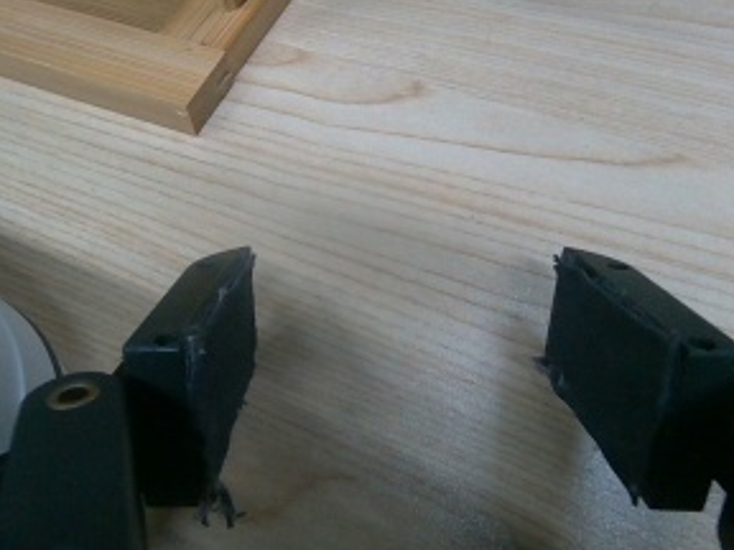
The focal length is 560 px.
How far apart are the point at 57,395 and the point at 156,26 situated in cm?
11.8

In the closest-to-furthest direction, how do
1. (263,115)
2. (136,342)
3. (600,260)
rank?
(136,342) → (600,260) → (263,115)

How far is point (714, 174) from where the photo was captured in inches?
5.22

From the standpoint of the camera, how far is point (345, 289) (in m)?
0.12

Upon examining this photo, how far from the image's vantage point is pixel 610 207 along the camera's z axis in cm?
12.7

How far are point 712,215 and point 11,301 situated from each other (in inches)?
6.05

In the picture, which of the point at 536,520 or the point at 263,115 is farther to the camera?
the point at 263,115

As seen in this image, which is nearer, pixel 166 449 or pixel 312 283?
pixel 166 449

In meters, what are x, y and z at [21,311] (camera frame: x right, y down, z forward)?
(-0.071, 0.008, 0.111)

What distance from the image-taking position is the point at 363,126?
0.14m

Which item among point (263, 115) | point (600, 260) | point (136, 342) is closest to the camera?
point (136, 342)

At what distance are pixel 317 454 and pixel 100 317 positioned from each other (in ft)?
0.17

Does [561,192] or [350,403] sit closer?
[350,403]

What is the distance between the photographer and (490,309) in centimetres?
11.4

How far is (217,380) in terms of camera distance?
0.07 metres

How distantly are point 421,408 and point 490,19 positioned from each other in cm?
11.5

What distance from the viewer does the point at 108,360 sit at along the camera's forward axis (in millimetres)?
107

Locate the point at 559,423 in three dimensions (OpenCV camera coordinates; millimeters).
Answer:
(35, 27, 104)

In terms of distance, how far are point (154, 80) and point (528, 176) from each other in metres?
0.09

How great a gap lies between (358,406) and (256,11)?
107 mm

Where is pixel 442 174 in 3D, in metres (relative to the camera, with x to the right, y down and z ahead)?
(0.018, -0.024, 0.131)

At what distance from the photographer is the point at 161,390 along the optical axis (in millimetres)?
66

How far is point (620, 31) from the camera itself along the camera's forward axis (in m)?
0.16
